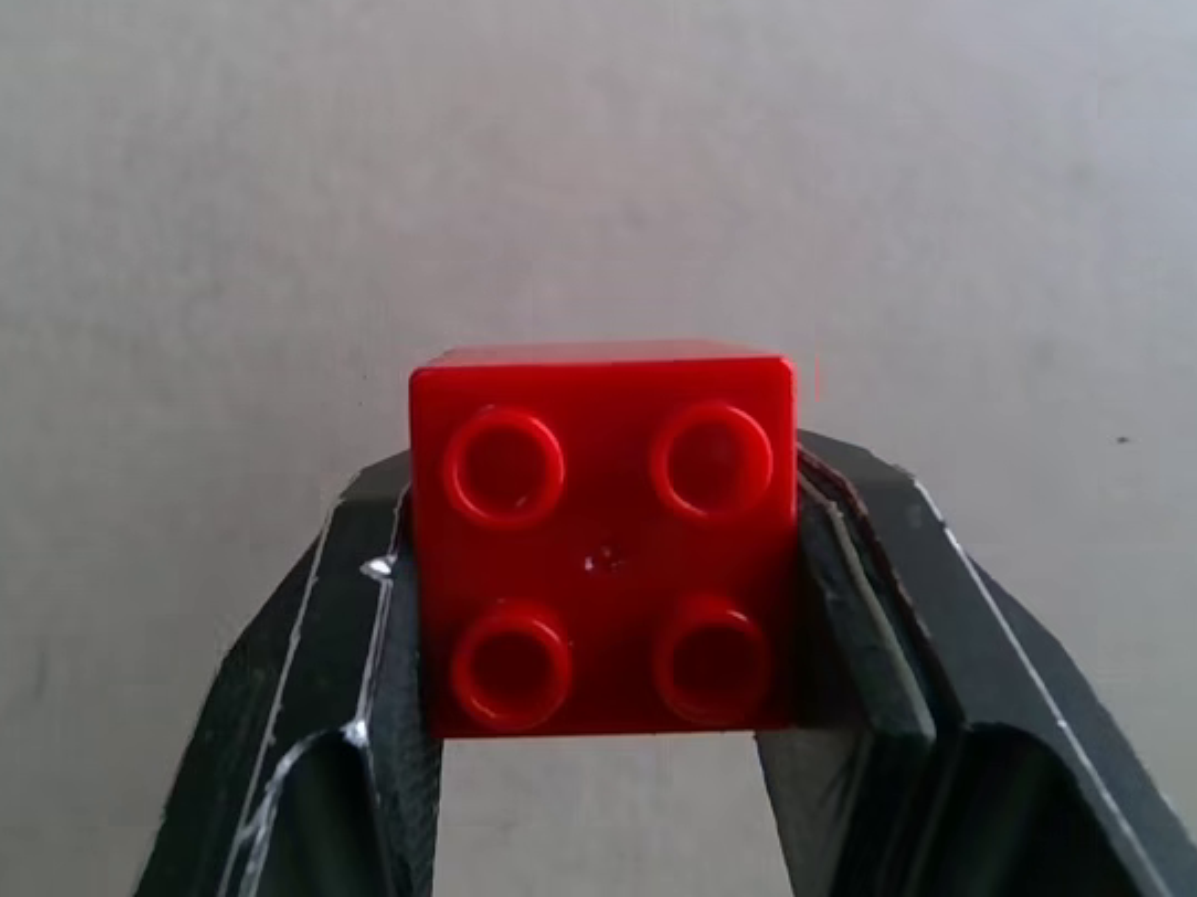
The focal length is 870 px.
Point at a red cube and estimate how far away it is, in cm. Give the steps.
Pixel: (608, 487)
Endpoints: (416, 543), (796, 534)
Span in pixels = sqrt((796 - 416)^2 + (543 - 534)^2) = 380 px
Real span: about 3.1 cm
Depth = focal length * real span / span in pixels = 870 * 3.1 / 380 = 7.1 cm
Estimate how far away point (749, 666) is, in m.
0.069
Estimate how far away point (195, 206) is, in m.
0.124
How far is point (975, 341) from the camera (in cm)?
13.3
